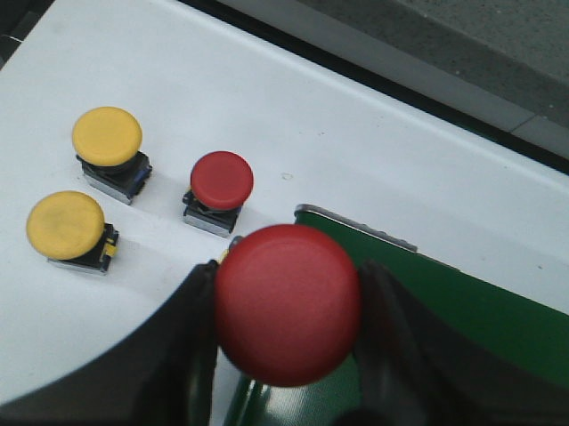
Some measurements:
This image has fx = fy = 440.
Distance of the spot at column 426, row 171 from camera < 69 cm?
Yes.

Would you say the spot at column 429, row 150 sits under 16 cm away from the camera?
No.

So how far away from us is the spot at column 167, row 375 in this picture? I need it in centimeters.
7.5

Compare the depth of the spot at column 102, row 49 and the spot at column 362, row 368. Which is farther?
spot at column 102, row 49

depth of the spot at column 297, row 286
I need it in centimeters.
11.2

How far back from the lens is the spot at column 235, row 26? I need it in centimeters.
38.9

